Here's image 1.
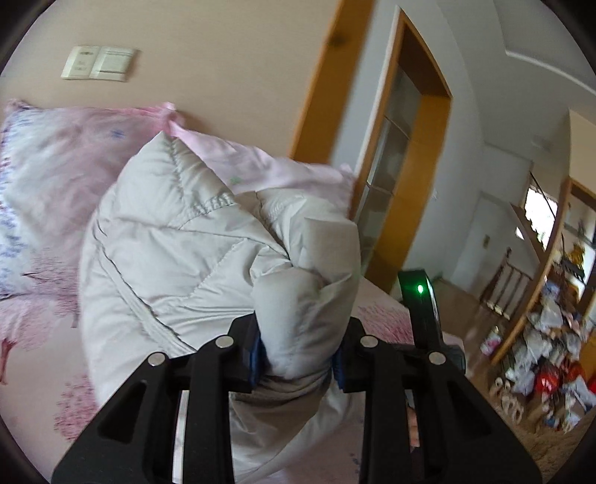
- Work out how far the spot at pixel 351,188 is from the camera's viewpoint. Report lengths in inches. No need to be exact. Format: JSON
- {"value_in": 27}
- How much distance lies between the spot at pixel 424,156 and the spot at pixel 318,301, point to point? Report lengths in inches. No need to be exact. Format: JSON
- {"value_in": 72}
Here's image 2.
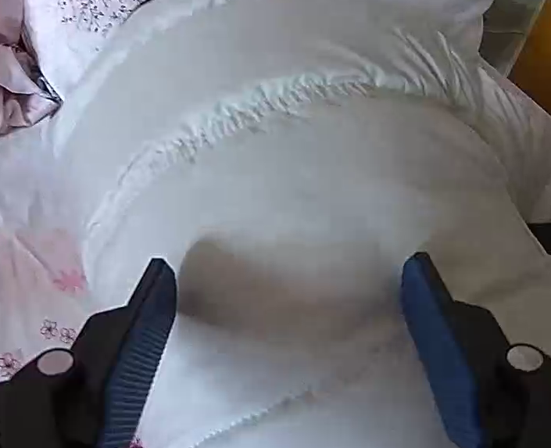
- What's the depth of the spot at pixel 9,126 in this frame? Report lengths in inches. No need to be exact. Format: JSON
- {"value_in": 14}
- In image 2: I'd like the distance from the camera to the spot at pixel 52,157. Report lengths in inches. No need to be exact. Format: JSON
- {"value_in": 14}
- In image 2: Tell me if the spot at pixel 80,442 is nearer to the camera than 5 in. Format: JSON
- {"value": true}
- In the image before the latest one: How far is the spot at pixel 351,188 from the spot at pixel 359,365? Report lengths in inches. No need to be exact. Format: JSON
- {"value_in": 26}
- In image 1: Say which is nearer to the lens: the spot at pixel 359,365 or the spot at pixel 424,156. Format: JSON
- {"value": "spot at pixel 359,365"}
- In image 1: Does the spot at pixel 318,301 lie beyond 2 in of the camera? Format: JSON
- {"value": true}
